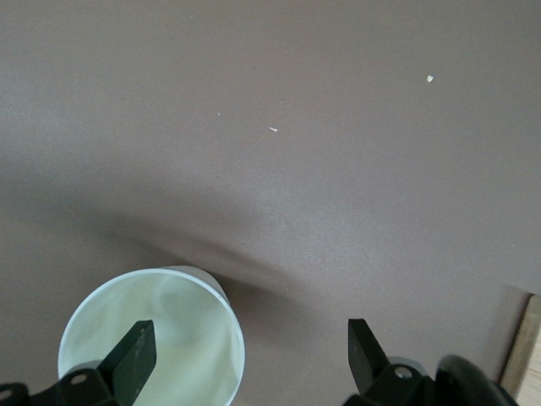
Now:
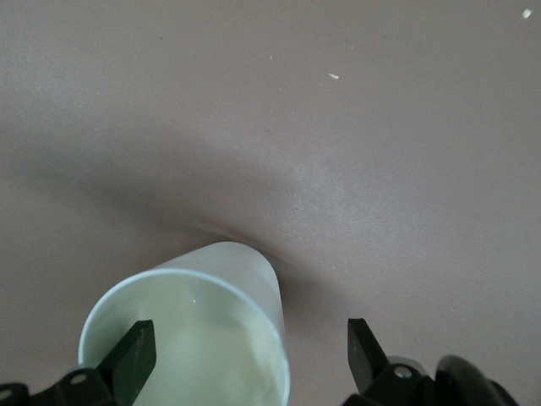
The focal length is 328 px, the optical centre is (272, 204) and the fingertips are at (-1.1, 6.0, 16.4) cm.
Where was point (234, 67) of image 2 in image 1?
[186, 122]
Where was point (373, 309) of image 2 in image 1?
[332, 322]
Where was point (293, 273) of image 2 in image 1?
[255, 293]
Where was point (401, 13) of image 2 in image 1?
[328, 77]
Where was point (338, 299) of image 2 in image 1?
[299, 315]
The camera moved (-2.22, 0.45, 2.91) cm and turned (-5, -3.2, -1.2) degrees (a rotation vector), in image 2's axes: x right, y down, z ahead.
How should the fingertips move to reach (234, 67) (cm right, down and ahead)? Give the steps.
In image 1: (186, 122)
Lens distortion: small
Corrected for the turn = (186, 122) rotated by (5, 3.2, 1.2) degrees = (205, 90)
Shift in x = 205 - 234 = -29 px
Pixels from centre = 205 - 272 = -67 px
Depth = (focal length * move right - pixels from centre * move ahead) / shift = (328 * (-2.22) - (-67) * 2.91) / (-29) = (-728.16 - (-194.97)) / (-29) = -533.19 / (-29) = 18.4 cm
Right of the camera = (x - centre x) * depth / focal length = (234 - 272) * 18.4 / 328 = -2.1 cm
Down from the camera = (y - centre y) * depth / focal length = (67 - 204) * 18.4 / 328 = -7.7 cm
Offset = (right, down, depth) - fingertips = (-2.1, -7.7, 18.4) - (-1.1, 6.0, 16.4) = (-1.0, -13.7, 2.0) cm
Would closing now pinch that exact spot? no
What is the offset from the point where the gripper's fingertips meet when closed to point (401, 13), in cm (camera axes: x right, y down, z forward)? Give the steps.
In image 1: (328, 77)
Lens distortion: small
Corrected for the turn = (328, 77) rotated by (5, 3.2, 1.2) degrees = (353, 43)
Shift in x = 353 - 401 = -48 px
Pixels from centre = 353 - 272 = 81 px
Depth = (focal length * move right - pixels from centre * move ahead) / shift = (328 * (-2.22) - 81 * 2.91) / (-48) = (-728.16 - 235.71) / (-48) = -963.87 / (-48) = 20.1 cm
Right of the camera: about 8.0 cm
Down from the camera: about -11.9 cm
Offset = (right, down, depth) - fingertips = (8.0, -11.9, 20.1) - (-1.1, 6.0, 16.4) = (9.1, -17.9, 3.7) cm
Would closing now pinch that exact spot? no
